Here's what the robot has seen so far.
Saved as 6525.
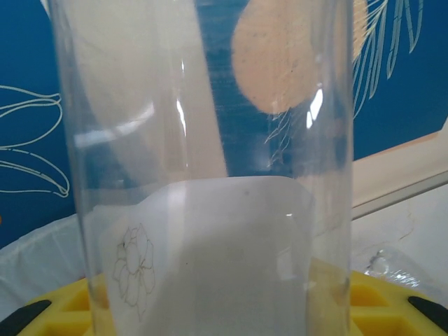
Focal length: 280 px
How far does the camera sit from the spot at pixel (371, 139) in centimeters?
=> 45.8 centimeters
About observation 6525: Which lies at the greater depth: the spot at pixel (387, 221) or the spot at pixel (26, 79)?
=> the spot at pixel (387, 221)
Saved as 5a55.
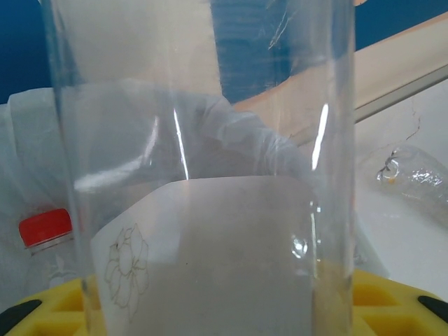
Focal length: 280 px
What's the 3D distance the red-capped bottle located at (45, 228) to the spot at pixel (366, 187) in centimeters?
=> 40.3 centimeters
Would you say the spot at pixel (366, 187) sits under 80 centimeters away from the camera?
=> yep
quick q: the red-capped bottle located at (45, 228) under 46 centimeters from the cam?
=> yep
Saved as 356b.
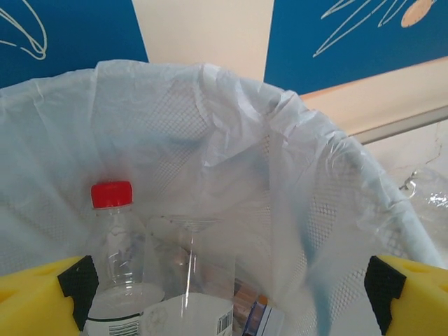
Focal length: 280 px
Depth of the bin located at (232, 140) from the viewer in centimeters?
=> 18.0 centimeters
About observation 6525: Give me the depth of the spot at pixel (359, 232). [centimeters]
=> 51.8 centimeters
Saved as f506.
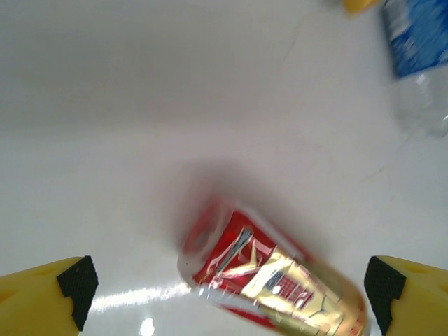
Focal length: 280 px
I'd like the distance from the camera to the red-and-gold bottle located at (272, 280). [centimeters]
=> 18.0 centimeters
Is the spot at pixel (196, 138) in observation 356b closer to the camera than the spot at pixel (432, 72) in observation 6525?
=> yep
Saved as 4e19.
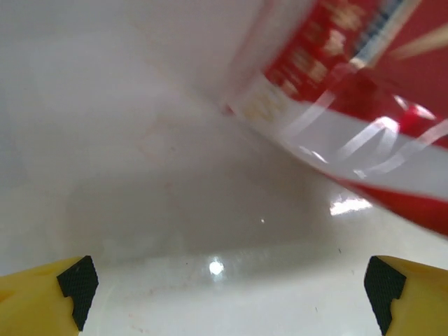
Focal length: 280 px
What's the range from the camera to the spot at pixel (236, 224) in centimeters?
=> 10.8 centimeters
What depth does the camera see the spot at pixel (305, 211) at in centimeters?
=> 11.0 centimeters
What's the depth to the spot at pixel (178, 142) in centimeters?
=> 10.0 centimeters
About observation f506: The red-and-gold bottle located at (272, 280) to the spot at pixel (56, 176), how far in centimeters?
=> 16.8 centimeters
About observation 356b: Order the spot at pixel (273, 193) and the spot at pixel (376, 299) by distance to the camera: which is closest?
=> the spot at pixel (376, 299)
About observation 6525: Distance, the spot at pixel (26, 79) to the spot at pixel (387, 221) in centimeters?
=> 59.7 centimeters
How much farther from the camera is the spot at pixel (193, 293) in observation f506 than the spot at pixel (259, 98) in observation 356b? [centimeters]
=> 7.6 centimeters
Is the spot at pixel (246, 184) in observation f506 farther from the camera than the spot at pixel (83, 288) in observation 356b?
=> yep
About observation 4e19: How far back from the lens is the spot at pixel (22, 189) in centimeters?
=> 9.8 centimeters
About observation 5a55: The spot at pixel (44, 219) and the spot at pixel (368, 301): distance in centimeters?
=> 20.5 centimeters
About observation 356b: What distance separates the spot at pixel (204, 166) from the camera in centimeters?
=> 20.9 centimeters
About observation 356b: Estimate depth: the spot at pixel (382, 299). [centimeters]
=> 8.5 centimeters
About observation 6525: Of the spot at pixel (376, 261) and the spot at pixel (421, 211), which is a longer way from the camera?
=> the spot at pixel (421, 211)
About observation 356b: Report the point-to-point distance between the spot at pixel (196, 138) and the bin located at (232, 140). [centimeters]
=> 2.7 centimeters
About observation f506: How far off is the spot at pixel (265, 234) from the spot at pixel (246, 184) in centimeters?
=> 6.9 centimeters
